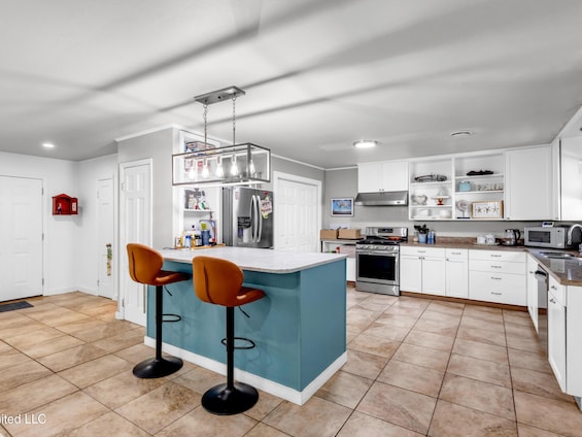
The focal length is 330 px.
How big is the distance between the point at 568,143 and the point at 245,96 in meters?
4.18

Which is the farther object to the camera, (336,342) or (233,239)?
(233,239)

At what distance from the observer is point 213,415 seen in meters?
2.22

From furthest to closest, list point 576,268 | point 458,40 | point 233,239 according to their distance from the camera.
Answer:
point 233,239, point 576,268, point 458,40

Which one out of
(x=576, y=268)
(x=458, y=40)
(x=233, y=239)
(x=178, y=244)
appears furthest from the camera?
(x=233, y=239)

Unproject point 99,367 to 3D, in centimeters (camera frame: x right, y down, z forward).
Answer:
(-174, 135, 292)

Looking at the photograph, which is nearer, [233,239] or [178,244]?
[178,244]

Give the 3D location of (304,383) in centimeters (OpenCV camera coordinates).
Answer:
(10, 123, 241)

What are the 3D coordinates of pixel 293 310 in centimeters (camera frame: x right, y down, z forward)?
(1, 69, 242)

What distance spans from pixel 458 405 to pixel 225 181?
101 inches

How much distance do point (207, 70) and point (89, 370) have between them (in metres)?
2.75

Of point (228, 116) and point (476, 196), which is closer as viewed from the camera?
point (228, 116)

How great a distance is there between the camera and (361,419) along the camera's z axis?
7.23 feet

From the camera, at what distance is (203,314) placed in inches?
117

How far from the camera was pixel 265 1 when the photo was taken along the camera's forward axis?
1.65 metres

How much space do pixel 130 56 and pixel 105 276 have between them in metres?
4.46

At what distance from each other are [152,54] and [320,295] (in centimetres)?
214

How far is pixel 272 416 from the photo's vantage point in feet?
7.27

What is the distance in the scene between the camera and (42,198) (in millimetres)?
5573

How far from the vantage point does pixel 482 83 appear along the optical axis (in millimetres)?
2692

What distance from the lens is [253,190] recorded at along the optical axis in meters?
4.81

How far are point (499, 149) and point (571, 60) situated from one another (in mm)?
3128

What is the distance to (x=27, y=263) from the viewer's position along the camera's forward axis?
5413 millimetres
